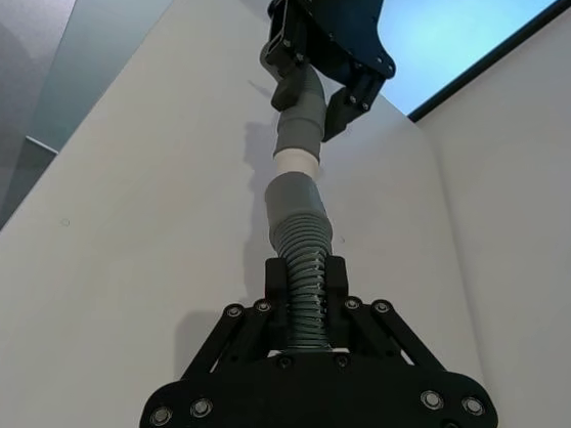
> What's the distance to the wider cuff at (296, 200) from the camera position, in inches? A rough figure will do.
7
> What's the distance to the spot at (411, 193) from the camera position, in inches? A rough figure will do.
24
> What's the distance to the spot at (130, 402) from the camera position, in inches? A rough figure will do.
9
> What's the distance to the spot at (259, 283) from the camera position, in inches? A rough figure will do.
13
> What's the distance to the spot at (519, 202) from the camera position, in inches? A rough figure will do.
23
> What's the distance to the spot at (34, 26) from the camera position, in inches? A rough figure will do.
37
